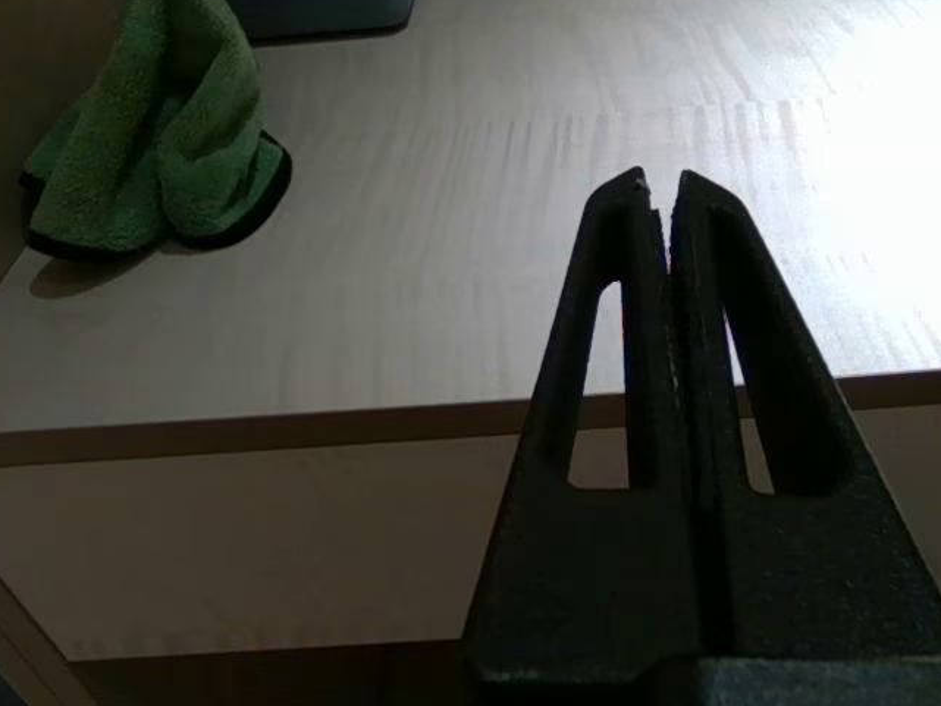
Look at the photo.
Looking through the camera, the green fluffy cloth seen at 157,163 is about 44 cm away.
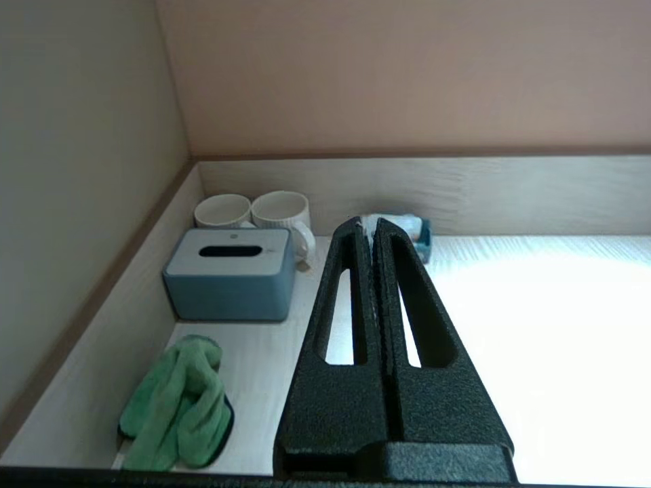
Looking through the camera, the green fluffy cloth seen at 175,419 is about 46 cm away.
